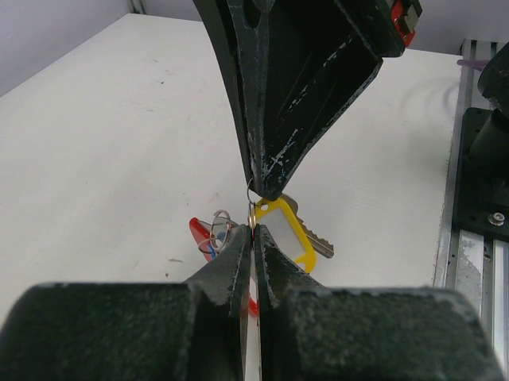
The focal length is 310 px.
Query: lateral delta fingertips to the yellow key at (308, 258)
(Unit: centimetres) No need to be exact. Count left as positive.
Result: -5
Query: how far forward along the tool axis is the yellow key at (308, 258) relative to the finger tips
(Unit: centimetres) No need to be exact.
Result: 6
